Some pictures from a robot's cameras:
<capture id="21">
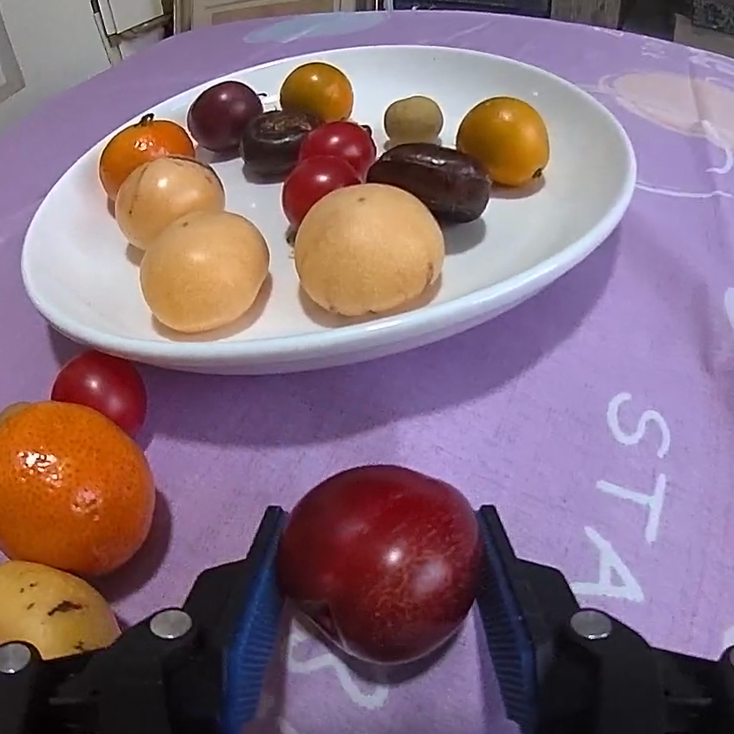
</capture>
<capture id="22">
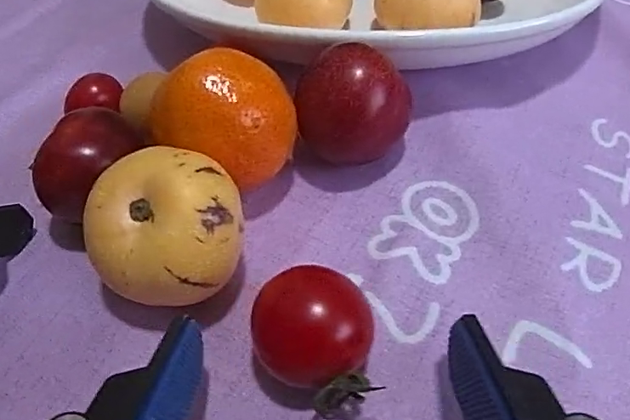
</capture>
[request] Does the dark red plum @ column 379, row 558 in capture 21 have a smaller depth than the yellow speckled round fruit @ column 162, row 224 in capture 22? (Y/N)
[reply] Y.
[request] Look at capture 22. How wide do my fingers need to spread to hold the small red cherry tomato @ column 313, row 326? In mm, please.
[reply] Approx. 30 mm.
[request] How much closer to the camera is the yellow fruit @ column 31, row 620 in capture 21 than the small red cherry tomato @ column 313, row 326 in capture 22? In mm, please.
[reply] 32 mm.
